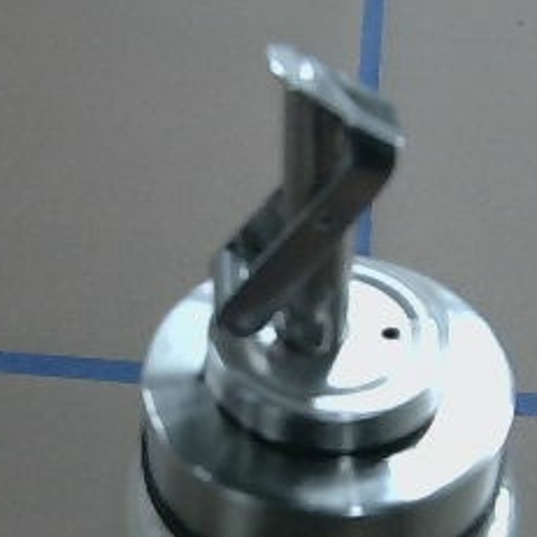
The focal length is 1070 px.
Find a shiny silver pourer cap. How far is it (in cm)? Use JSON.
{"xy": [331, 398], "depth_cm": 13.5}
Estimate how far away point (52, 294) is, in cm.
40.1
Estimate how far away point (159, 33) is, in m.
0.54
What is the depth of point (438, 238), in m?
0.43
